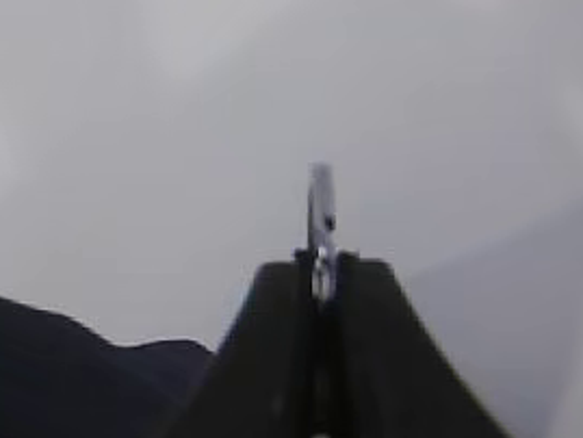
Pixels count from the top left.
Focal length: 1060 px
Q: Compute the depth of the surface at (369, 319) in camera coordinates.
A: About 10.1 cm.
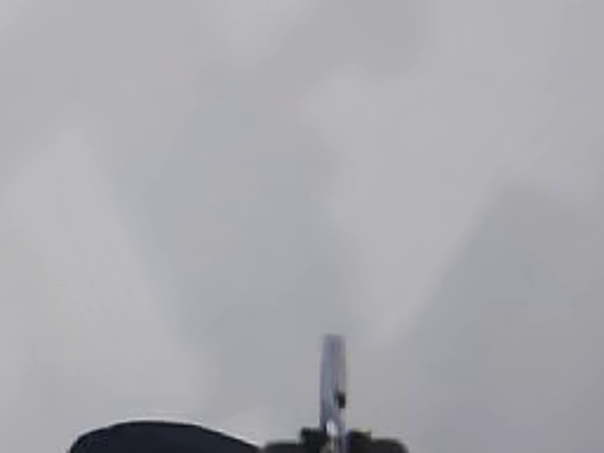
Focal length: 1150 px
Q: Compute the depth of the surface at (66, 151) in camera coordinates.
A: About 59.0 cm.
